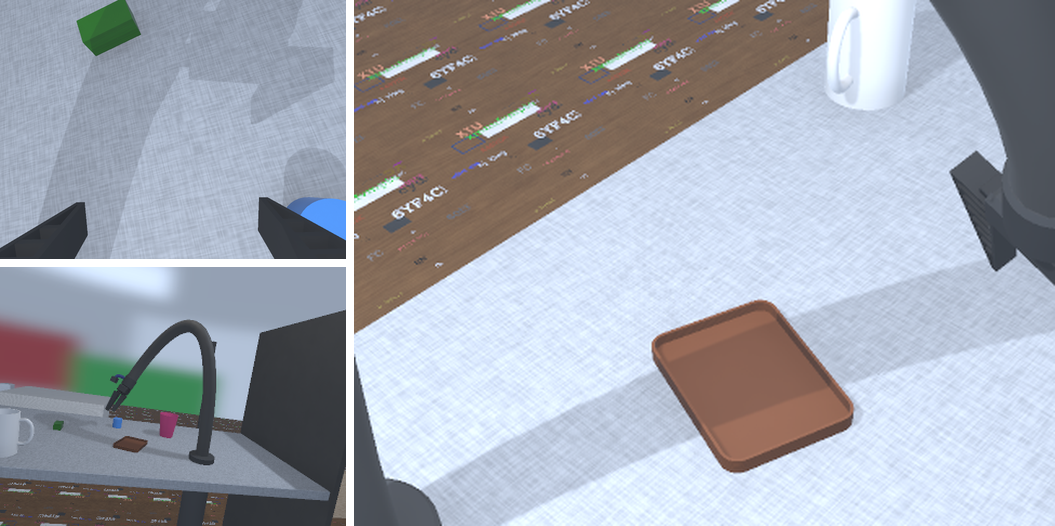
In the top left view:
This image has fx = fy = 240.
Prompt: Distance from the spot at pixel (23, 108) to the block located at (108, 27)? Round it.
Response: About 0.12m, straight-line.

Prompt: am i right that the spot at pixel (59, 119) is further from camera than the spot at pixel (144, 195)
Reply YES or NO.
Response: YES.

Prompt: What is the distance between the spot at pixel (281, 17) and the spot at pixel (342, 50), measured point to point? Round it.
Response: It comes to 0.06m.

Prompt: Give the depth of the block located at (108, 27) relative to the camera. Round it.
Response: Roughly 0.22m.

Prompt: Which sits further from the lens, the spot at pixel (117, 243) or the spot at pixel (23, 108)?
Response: the spot at pixel (23, 108)

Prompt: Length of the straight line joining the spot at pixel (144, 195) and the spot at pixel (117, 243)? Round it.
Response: I get 0.04m.

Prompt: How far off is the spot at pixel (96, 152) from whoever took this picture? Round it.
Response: Approximately 0.22m.

